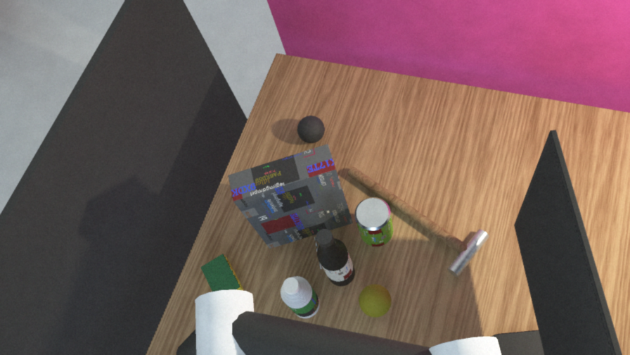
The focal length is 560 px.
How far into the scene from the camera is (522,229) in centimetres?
102.3

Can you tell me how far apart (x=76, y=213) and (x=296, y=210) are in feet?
1.679

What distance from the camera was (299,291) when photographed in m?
1.082

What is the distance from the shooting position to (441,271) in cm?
118.4

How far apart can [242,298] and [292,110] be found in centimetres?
74.3

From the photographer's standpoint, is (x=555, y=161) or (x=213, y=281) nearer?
(x=555, y=161)

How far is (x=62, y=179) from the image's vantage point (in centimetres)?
119.4

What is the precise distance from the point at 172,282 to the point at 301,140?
2.228 feet

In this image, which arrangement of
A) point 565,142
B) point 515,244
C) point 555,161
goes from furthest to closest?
point 565,142 → point 515,244 → point 555,161

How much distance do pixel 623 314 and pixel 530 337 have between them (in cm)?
18.4

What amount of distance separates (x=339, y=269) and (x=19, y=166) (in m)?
1.744

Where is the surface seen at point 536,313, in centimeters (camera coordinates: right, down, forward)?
(39.4, 24.1, 99.9)

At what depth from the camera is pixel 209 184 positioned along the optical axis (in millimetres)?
1825

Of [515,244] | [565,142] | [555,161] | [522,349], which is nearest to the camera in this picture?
[555,161]

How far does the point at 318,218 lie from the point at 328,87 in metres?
0.402

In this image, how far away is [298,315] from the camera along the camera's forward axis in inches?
46.23

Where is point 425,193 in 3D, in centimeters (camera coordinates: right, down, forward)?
(24.9, 3.6, 126.8)

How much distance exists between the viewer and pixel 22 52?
2.580 meters

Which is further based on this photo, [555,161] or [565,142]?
[565,142]

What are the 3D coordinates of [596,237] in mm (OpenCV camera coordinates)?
(581, 124, 1158)

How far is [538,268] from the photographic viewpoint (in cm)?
93.9

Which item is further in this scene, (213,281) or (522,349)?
(213,281)

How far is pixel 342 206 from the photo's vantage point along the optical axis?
3.855 feet
